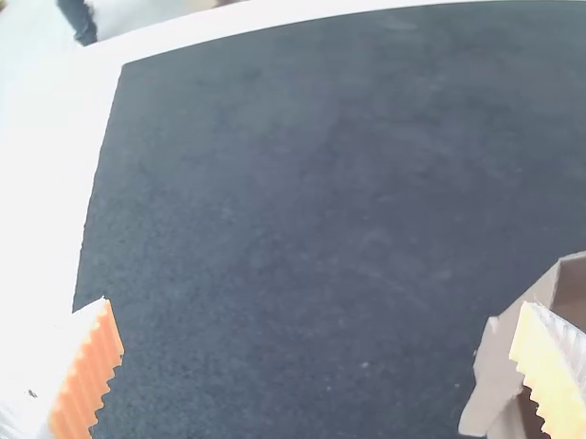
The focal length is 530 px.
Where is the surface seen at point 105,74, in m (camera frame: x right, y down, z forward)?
(-0.334, -0.256, 0.835)

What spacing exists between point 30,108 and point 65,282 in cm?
46.0

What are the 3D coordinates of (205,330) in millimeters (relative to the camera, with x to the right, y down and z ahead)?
(-81, 101, 464)

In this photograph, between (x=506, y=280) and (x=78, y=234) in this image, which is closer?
(x=506, y=280)

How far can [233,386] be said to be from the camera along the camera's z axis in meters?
0.42

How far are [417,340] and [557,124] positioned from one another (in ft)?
1.15

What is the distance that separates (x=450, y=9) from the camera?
2.624 feet

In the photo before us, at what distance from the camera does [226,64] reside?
2.520 ft

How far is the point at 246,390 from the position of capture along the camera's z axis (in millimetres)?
419

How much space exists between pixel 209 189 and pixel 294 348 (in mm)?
227

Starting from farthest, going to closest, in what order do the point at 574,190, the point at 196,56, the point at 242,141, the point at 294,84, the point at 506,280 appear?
the point at 196,56 → the point at 294,84 → the point at 242,141 → the point at 574,190 → the point at 506,280

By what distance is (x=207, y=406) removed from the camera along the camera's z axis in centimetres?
41.4

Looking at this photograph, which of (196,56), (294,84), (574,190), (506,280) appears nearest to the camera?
(506,280)

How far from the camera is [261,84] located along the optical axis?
2.331 feet

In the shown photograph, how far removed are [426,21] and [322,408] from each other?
0.64m

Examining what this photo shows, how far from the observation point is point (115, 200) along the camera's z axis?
23.68 inches

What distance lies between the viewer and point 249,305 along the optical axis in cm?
47.5

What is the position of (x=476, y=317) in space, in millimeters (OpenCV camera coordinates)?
(160, 85, 429)

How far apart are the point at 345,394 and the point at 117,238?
0.31 m

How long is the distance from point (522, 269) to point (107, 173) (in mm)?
507

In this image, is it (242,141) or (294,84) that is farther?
(294,84)

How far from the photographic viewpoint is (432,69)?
68.1cm

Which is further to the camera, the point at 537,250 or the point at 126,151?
the point at 126,151
